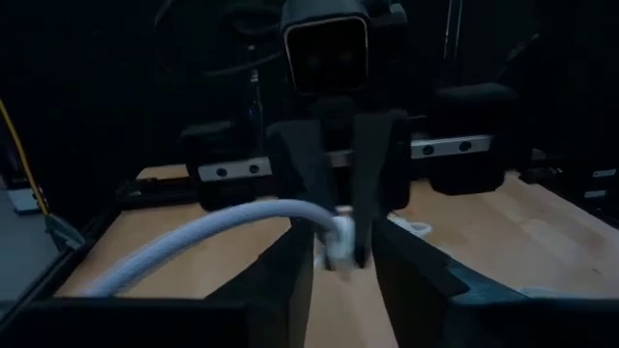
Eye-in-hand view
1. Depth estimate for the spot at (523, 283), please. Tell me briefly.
13.7 in from the camera.
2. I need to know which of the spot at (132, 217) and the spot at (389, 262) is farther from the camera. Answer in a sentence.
That would be the spot at (132, 217).
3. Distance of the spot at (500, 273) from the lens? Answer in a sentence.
The camera is 14.3 in from the spot at (500, 273).
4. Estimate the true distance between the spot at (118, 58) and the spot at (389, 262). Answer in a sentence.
I'd say 48.5 in.
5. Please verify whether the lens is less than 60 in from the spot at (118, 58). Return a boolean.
True
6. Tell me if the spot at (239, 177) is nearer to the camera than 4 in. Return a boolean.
False
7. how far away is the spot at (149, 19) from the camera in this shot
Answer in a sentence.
The depth is 39.7 in.
